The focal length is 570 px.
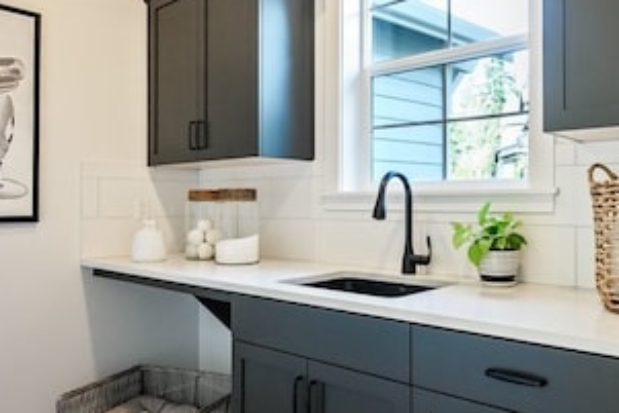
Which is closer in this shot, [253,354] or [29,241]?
[253,354]

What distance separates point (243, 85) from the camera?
2564 millimetres

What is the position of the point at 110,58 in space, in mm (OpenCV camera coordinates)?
(-1019, -784, 3048)

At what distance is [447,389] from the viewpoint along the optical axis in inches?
56.8

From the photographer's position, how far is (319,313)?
70.0 inches

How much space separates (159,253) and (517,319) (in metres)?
1.99

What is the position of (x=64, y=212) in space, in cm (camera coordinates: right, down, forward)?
(-115, 1, 290)

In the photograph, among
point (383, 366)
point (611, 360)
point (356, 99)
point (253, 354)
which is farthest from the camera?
point (356, 99)

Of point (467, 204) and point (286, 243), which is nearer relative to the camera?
point (467, 204)

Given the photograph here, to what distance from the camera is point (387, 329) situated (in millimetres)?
1581

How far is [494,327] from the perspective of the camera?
1331mm

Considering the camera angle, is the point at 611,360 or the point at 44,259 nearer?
the point at 611,360

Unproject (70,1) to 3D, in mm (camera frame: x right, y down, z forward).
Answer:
(-1157, -1024, 2877)

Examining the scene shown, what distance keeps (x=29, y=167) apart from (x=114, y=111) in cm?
52

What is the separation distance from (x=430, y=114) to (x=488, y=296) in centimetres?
98

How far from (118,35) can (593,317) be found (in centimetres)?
268

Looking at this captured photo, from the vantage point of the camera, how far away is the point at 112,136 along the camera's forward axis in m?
3.07

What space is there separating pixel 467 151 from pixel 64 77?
1974 millimetres

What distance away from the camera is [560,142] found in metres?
1.81

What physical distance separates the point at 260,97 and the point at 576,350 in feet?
5.65

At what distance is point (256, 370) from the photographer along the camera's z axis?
2032 mm

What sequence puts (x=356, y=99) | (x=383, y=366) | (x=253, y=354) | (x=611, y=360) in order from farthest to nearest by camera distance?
(x=356, y=99) → (x=253, y=354) → (x=383, y=366) → (x=611, y=360)

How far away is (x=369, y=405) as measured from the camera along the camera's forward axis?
5.43 ft
